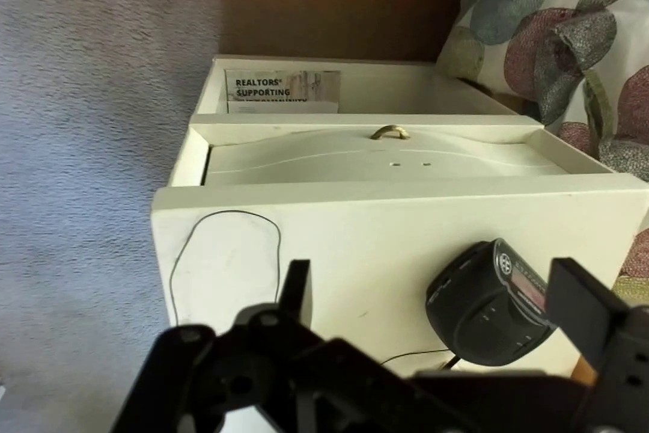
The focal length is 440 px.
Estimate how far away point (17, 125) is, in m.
0.903
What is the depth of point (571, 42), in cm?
63.4
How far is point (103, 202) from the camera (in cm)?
100.9
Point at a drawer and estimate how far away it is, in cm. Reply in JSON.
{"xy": [323, 160], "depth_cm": 49.7}
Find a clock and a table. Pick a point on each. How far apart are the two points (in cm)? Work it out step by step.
Clock: at (485, 310), depth ~ 39.2 cm
Table: at (352, 253), depth ~ 39.0 cm
Difference in the image plane ~ 12.9 cm
Depth difference = 39.2 - 39.0 = 0.2 cm
Straight-line distance = sqrt(difference in the image plane**2 + depth difference**2) = sqrt(12.9**2 + 0.2**2) = 12.9 cm
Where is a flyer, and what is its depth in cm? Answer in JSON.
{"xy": [281, 87], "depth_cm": 91.3}
